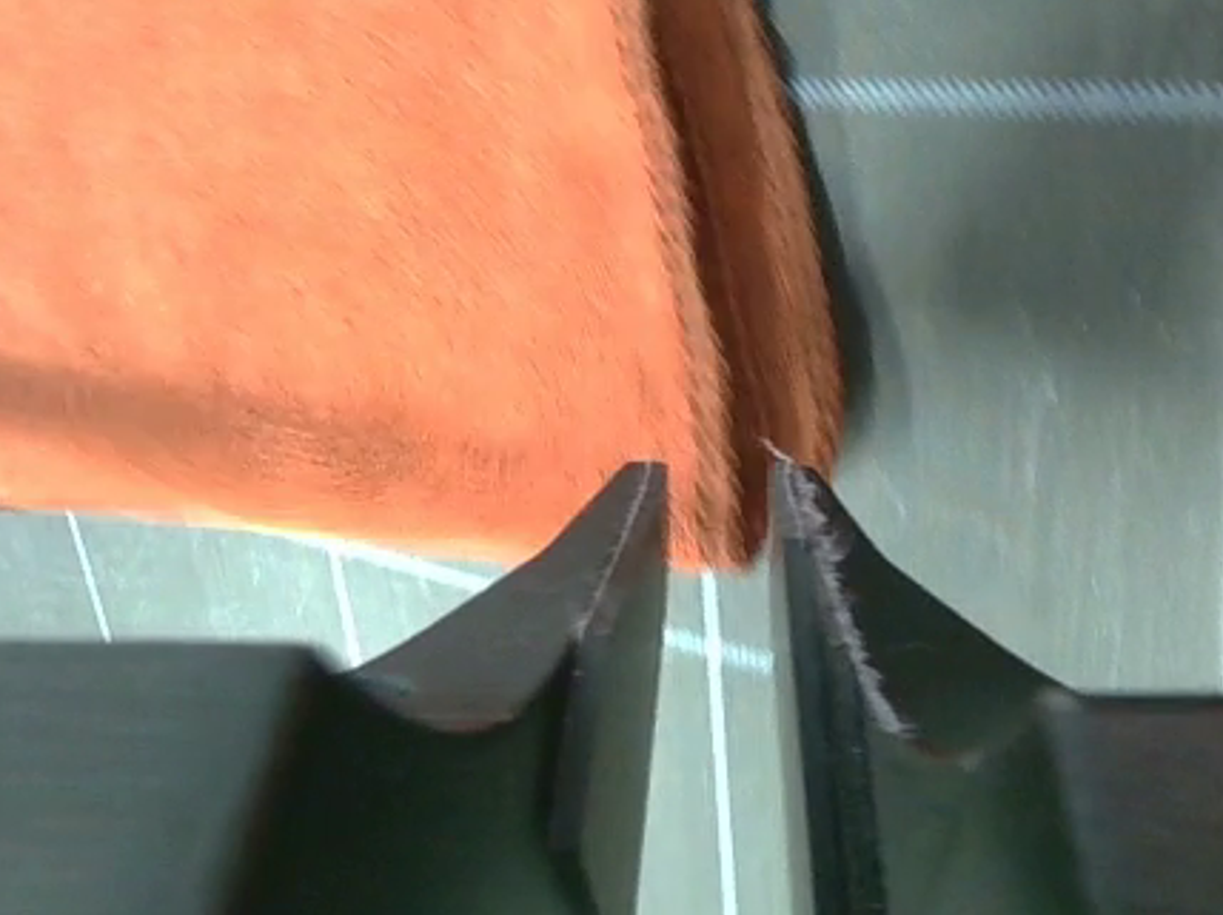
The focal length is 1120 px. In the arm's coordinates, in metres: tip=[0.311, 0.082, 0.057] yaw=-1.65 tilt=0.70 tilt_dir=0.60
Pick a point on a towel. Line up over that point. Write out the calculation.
Towel: at (309, 155)
Spot straight below the gripper: (828, 394)
Offset right in the picture ≈ -0.111 m
Offset up in the picture ≈ 0.029 m
Picture right, in the arm's axes = (cos(yaw), sin(yaw)) = (cos(-1.65), sin(-1.65)) = (-0.079, -0.997)
Picture up, in the arm's axes = (-sin(yaw), cos(yaw)) = (0.997, -0.079)
Move = offset right · picture right + offset up · picture up = -0.111 · (-0.079, -0.997) + 0.029 · (0.997, -0.079) = (0.038, 0.108) m
New position = tip + move = (0.311, 0.082) + (0.038, 0.108) = (0.349, 0.190) m
Distance to move = √(0.038² + 0.108²) = 0.114 m
Lined up already (within 0.02 m)? 0.114 ≥ 0.02, so no
